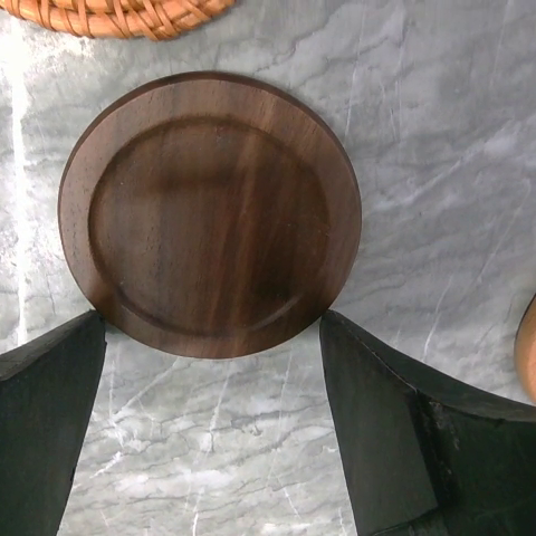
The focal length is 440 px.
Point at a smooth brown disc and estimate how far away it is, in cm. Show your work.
Position in the image: (210, 206)
Endpoints: (59, 196), (358, 233)
Size in pixels = sqrt((358 - 59)^2 + (233 - 196)^2) = 301 px
Real size ≈ 8.8 cm
Distance from the camera = focal length * real size / size in pixels = 440 * 8.8 / 301 = 12.9 cm
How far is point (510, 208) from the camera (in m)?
0.13
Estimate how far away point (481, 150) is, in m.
0.13
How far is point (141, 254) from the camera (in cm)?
13.3
